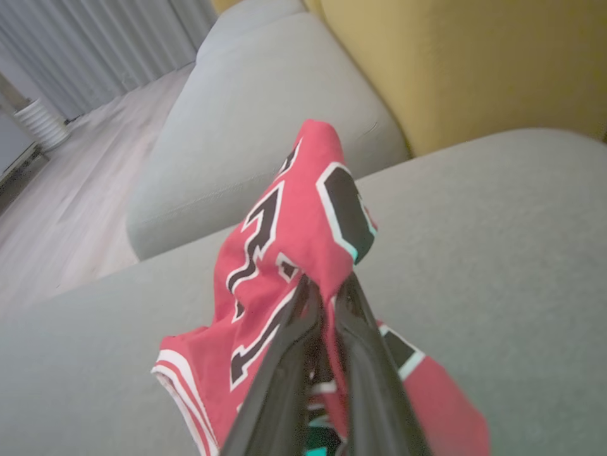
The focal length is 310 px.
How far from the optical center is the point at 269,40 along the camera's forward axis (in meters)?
1.099

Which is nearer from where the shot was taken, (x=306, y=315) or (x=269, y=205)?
(x=306, y=315)

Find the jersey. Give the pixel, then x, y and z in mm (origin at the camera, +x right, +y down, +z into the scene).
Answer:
(292, 216), at (-4, -4, 101)

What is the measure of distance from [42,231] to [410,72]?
198.3 cm

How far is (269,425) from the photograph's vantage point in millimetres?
54

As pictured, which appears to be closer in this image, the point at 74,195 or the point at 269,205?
the point at 269,205

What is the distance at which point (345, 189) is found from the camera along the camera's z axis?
10.2cm

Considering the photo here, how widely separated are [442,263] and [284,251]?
19.5cm

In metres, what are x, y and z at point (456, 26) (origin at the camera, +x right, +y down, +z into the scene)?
(0.180, -0.238, 0.369)

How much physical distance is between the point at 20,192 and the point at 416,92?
3000 millimetres

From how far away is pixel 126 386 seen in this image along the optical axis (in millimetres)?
270

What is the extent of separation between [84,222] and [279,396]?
6.052 ft

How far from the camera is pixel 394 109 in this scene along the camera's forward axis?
562mm

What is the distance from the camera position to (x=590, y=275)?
0.662ft

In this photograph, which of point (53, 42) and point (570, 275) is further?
point (53, 42)

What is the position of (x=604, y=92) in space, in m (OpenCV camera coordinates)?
(0.428, -0.196, 0.416)

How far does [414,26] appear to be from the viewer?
1.322 ft

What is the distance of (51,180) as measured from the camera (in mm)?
2310
